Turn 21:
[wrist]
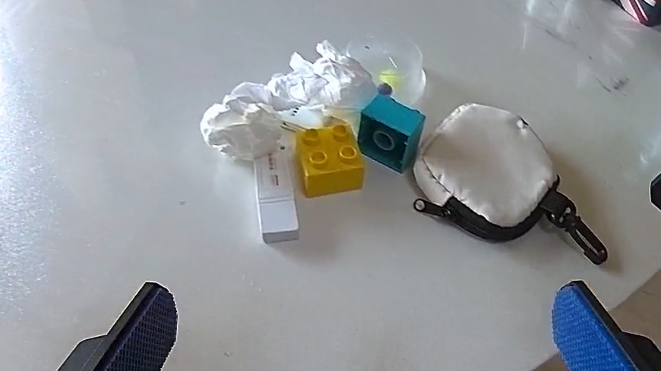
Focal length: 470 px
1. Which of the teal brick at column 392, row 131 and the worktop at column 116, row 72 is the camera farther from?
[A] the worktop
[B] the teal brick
A
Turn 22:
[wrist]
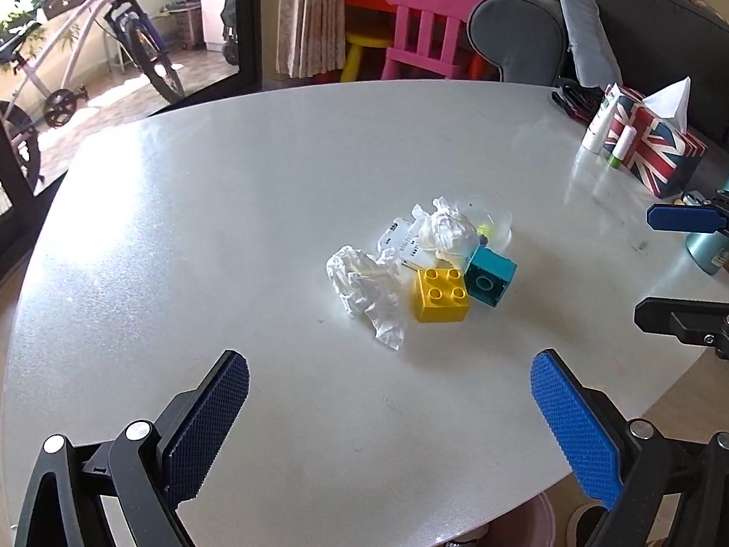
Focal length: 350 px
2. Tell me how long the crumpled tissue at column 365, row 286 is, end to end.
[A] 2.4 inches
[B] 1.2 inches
A
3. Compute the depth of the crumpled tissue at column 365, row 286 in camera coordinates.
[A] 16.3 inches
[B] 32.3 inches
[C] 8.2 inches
C
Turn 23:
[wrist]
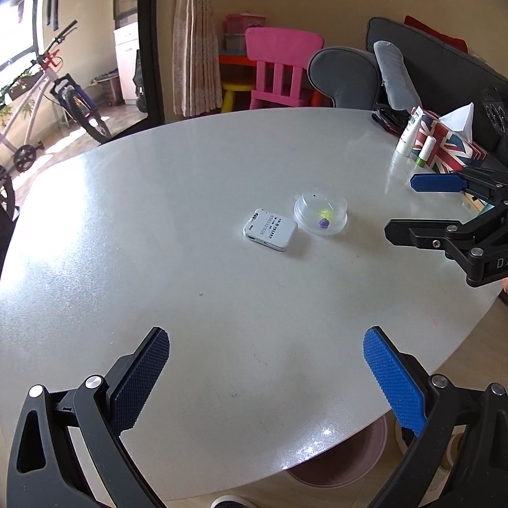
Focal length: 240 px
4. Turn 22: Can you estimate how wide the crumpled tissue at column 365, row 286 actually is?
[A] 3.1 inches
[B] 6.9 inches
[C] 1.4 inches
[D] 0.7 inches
C
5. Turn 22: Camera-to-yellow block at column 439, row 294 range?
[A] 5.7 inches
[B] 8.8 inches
B
